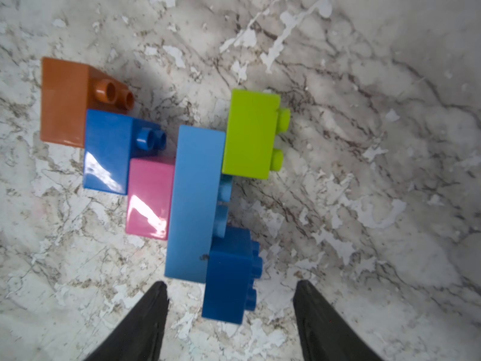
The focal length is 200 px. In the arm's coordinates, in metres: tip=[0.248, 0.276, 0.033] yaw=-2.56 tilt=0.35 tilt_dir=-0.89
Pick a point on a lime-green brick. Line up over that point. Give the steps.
Lime-green brick: at (249, 134)
Spot straight below the gripper: (227, 295)
Gap right in the picture ≈ 0.010 m
Gap up in the picture ≈ 0.069 m
Picture right, in the arm's axes = (cos(yaw), sin(yaw)) = (cos(-2.56), sin(-2.56)) = (-0.836, -0.549)
Picture up, in the arm's axes = (-sin(yaw), cos(yaw)) = (0.549, -0.836)
Move = gap right · picture right + gap up · picture up = 0.010 · (-0.836, -0.549) + 0.069 · (0.549, -0.836) = (0.030, -0.063) m
Goal = tip + move = (0.248, 0.276) + (0.030, -0.063) = (0.278, 0.213) m
Length of the move = √(0.030² + (-0.063)²) = 0.070 m
Lined up already (within 0.02 m)? 0.070 ≥ 0.02, so no
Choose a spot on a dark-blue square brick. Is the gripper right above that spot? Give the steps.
Dark-blue square brick: at (229, 274)
Spot straight below the gripper: (227, 295)
Gap right in the picture ≈ 0.001 m
Gap up in the picture ≈ 0.011 m
Picture right, in the arm's axes = (cos(yaw), sin(yaw)) = (cos(-2.56), sin(-2.56)) = (-0.836, -0.549)
Picture up, in the arm's axes = (-sin(yaw), cos(yaw)) = (0.549, -0.836)
Move = gap right · picture right + gap up · picture up = 0.001 · (-0.836, -0.549) + 0.011 · (0.549, -0.836) = (0.005, -0.010) m
Goal = tip + move = (0.248, 0.276) + (0.005, -0.010) = (0.253, 0.266) m
Length of the move = √(0.005² + (-0.010)²) = 0.011 m
Lined up (within 0.02 m)? 0.011 < 0.02, so yes
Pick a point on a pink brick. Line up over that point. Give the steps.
Pink brick: at (150, 197)
Spot straight below the gripper: (227, 295)
Gap right in the picture ≈ -0.034 m
Gap up in the picture ≈ 0.044 m
Picture right, in the arm's axes = (cos(yaw), sin(yaw)) = (cos(-2.56), sin(-2.56)) = (-0.836, -0.549)
Picture up, in the arm's axes = (-sin(yaw), cos(yaw)) = (0.549, -0.836)
Move = gap right · picture right + gap up · picture up = -0.034 · (-0.836, -0.549) + 0.044 · (0.549, -0.836) = (0.053, -0.018) m
Goal = tip + move = (0.248, 0.276) + (0.053, -0.018) = (0.301, 0.258) m
Length of the move = √(0.053² + (-0.018)²) = 0.056 m
Lined up already (within 0.02 m)? 0.056 ≥ 0.02, so no
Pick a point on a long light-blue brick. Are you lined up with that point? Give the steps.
Long light-blue brick: at (195, 200)
Spot straight below the gripper: (227, 295)
Gap right in the picture ≈ -0.014 m
Gap up in the picture ≈ 0.043 m
Picture right, in the arm's axes = (cos(yaw), sin(yaw)) = (cos(-2.56), sin(-2.56)) = (-0.836, -0.549)
Picture up, in the arm's axes = (-sin(yaw), cos(yaw)) = (0.549, -0.836)
Move = gap right · picture right + gap up · picture up = -0.014 · (-0.836, -0.549) + 0.043 · (0.549, -0.836) = (0.035, -0.028) m
Goal = tip + move = (0.248, 0.276) + (0.035, -0.028) = (0.283, 0.248) m
Length of the move = √(0.035² + (-0.028)²) = 0.045 m
Lined up (within 0.02 m)? 0.045 ≥ 0.02, so no
